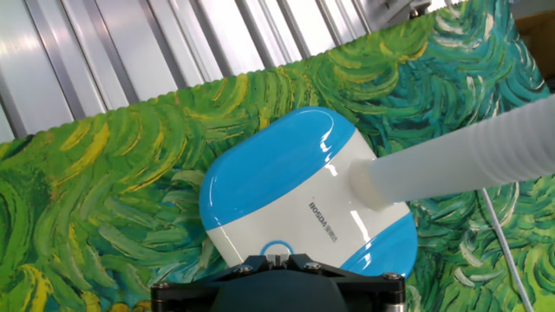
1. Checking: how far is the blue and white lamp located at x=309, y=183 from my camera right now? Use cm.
30.6
